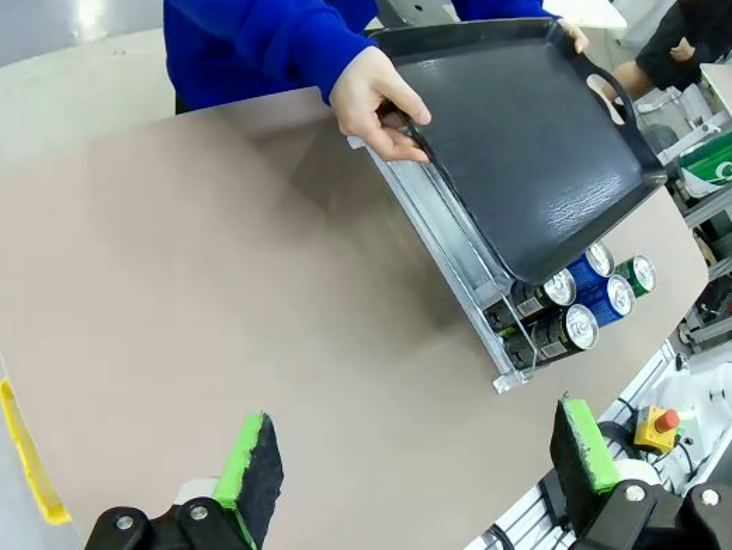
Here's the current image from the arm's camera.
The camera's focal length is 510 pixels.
1. depth from camera for point x=284, y=263
Depth: 55.0 cm.
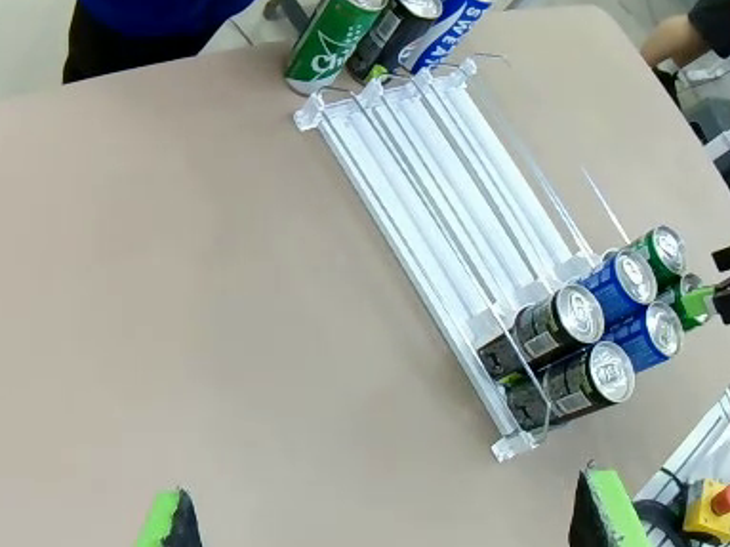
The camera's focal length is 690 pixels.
2. depth from camera for point x=23, y=321
Depth: 46.1 cm.
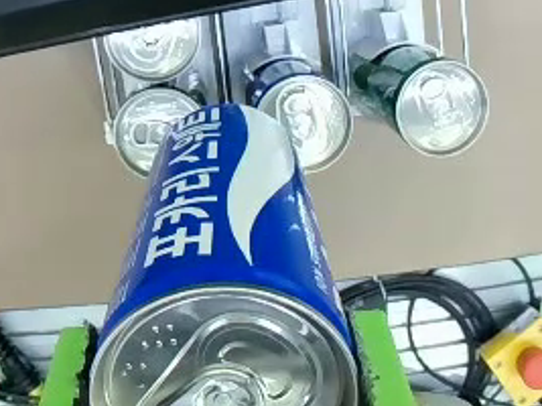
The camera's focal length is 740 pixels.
3. depth from camera for point x=297, y=271
Depth: 13.9 cm.
